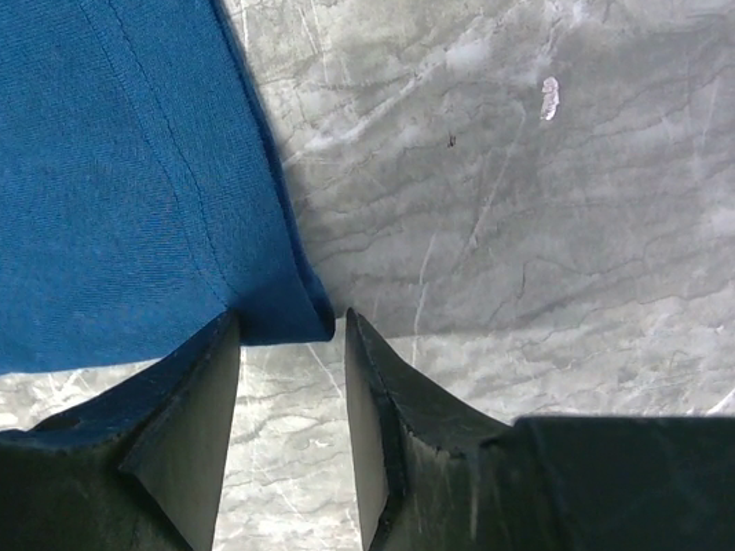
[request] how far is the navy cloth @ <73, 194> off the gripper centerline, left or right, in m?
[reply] Left 0.054 m.
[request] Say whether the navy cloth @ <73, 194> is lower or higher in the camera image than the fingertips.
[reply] Higher.
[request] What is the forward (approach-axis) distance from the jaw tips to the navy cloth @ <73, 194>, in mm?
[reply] 18 mm.
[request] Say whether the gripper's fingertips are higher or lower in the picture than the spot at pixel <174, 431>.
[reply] Higher.
